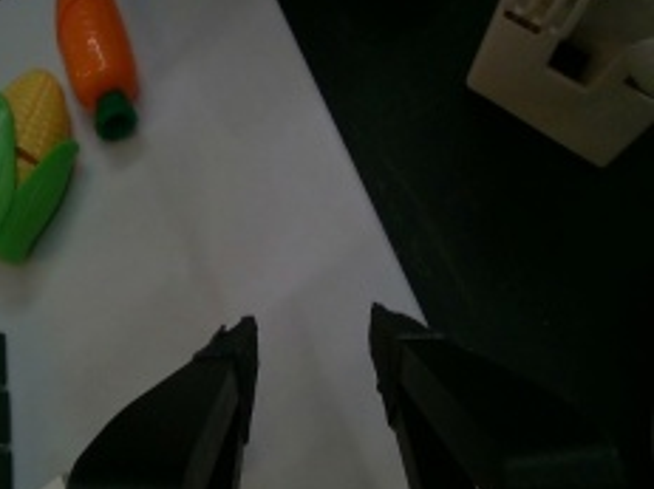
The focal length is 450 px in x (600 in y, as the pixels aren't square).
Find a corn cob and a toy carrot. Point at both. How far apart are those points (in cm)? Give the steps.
Corn cob: at (15, 159), depth: about 17.5 cm
Toy carrot: at (92, 32), depth: about 18.9 cm
Offset in the image plane: about 5.0 cm
Depth offset = 18.9 - 17.5 = 1.4 cm
Total distance = sqrt(offset in the image plane^2 + depth offset^2) = sqrt(5.0^2 + 1.4^2) = 5.2 cm
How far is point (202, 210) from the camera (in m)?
0.201
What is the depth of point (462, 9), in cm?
20.8
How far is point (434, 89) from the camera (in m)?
0.202
